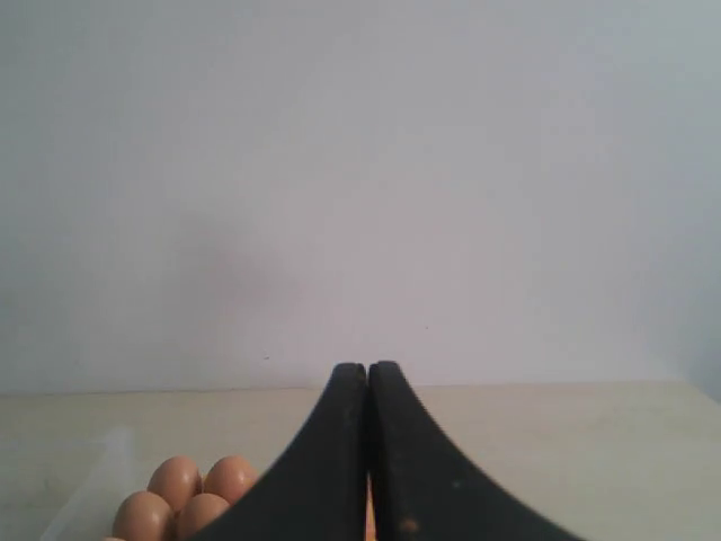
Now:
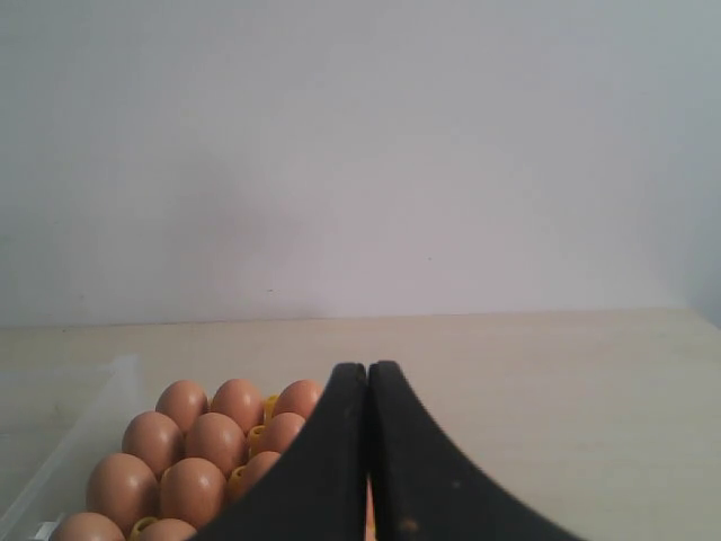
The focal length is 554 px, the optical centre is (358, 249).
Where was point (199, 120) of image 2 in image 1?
[204, 194]
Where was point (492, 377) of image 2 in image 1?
[491, 453]
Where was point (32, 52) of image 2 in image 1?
[46, 130]
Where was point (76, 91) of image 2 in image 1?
[86, 167]
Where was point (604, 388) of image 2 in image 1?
[604, 466]
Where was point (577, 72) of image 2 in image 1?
[565, 153]
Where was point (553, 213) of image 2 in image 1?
[548, 286]
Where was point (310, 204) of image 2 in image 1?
[309, 275]
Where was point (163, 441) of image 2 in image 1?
[155, 522]
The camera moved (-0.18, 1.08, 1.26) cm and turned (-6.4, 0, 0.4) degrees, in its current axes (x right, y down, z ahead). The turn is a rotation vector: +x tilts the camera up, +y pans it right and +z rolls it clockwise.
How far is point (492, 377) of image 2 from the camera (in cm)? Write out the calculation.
Same point in image 1: (491, 453)
Lens distortion: small
With the camera's turn undone = (491, 453) rotated by (6.4, 0, -0.4) degrees = (488, 384)
Disparity in y = 384 − 377 = 7 px, too small to triangulate
Depth by eye ≈ 58.3 cm
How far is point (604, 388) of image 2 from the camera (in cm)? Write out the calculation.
Same point in image 1: (604, 466)
Lens distortion: small
With the camera's turn undone = (604, 466) rotated by (6.4, 0, -0.4) degrees = (596, 396)
Disparity in x = 596 − 604 = -8 px, too small to triangulate
Depth by eye ≈ 55.8 cm
